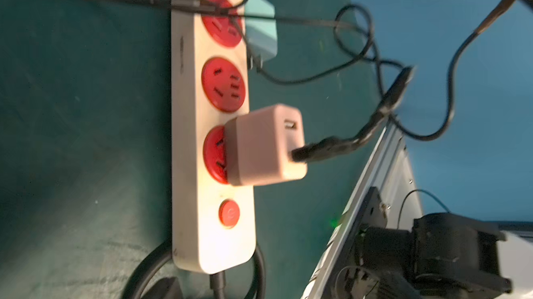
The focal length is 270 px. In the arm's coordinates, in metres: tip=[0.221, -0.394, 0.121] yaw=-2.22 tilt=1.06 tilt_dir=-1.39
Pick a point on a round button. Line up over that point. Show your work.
Round button: pixel (228, 210)
Going straight down, the gripper lands at: (143, 239)
Error right in the picture ~ 0.034 m
Error up in the picture ~ 0.015 m
Picture right, in the arm's axes = (cos(yaw), sin(yaw)) = (cos(-2.22), sin(-2.22)) = (-0.605, -0.797)
Picture up, in the arm's axes = (-sin(yaw), cos(yaw)) = (0.797, -0.605)
Move = error right * picture right + error up * picture up = 0.034 * (-0.605, -0.797) + 0.015 * (0.797, -0.605) = (-0.009, -0.036) m
Target = tip + move = (0.221, -0.394) + (-0.009, -0.036) = (0.212, -0.430) m
Distance to move = sqrt((-0.009)**2 + (-0.036)**2) = 0.037 m
Already lined up (within 0.02 m)? 0.037 >= 0.02, so no
